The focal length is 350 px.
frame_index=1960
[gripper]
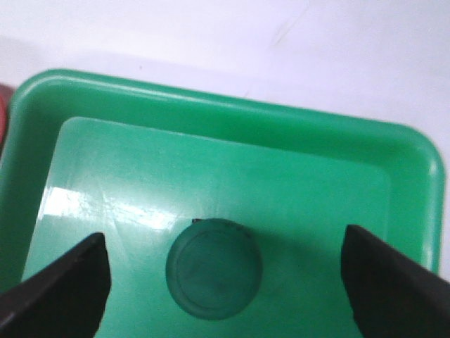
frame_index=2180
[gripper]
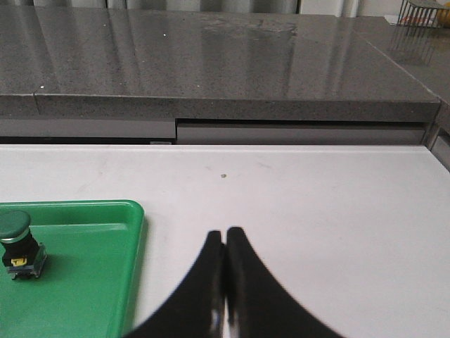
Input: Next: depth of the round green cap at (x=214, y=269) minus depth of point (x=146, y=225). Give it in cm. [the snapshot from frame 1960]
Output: -7.5 cm
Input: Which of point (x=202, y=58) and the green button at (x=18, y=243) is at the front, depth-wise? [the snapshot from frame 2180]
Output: the green button at (x=18, y=243)
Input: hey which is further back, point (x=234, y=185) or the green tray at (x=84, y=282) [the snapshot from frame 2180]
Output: point (x=234, y=185)
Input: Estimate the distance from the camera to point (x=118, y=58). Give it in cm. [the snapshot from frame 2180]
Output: 70.9 cm
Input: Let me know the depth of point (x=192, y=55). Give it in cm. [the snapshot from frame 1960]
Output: 23.7 cm
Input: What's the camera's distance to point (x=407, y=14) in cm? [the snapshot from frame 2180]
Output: 103.5 cm
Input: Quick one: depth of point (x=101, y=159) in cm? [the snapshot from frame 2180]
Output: 58.6 cm
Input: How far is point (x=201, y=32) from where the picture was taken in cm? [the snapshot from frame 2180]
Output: 88.4 cm
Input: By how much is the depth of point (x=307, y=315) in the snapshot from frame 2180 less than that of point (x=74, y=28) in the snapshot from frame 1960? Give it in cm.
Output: 16.9 cm
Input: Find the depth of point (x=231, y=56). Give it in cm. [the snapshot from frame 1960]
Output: 23.8 cm
